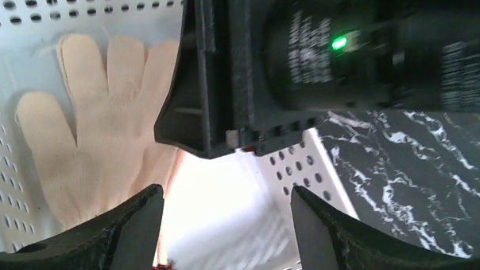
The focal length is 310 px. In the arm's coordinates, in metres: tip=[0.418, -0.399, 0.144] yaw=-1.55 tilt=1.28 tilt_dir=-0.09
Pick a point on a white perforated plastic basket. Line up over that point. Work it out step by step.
White perforated plastic basket: pixel (231, 242)
Spot straight below the gripper: (175, 228)
Gap right in the picture ≈ 0.050 m
Gap up in the picture ≈ -0.008 m
Picture right, in the arm's axes = (cos(yaw), sin(yaw)) = (cos(-1.55), sin(-1.55)) = (0.021, -1.000)
Picture up, in the arm's axes = (-sin(yaw), cos(yaw)) = (1.000, 0.021)
Move = gap right * picture right + gap up * picture up = 0.050 * (0.021, -1.000) + (-0.008) * (1.000, 0.021) = (-0.007, -0.050) m
Goal = tip + move = (0.418, -0.399) + (-0.007, -0.050) = (0.411, -0.449) m
Distance to move = sqrt((-0.007)^2 + (-0.050)^2) = 0.050 m
Lined up to begin with (within 0.02 m)? 0.050 >= 0.02, so no
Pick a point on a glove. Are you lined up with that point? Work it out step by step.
Glove: pixel (92, 170)
Spot straight below the gripper: (175, 228)
Gap right in the picture ≈ -0.068 m
Gap up in the picture ≈ 0.036 m
Picture right, in the arm's axes = (cos(yaw), sin(yaw)) = (cos(-1.55), sin(-1.55)) = (0.021, -1.000)
Picture up, in the arm's axes = (-sin(yaw), cos(yaw)) = (1.000, 0.021)
Move = gap right * picture right + gap up * picture up = -0.068 * (0.021, -1.000) + 0.036 * (1.000, 0.021) = (0.035, 0.069) m
Goal = tip + move = (0.418, -0.399) + (0.035, 0.069) = (0.453, -0.330) m
Distance to move = sqrt(0.035^2 + 0.069^2) = 0.077 m
Lined up (within 0.02 m)? 0.077 >= 0.02, so no
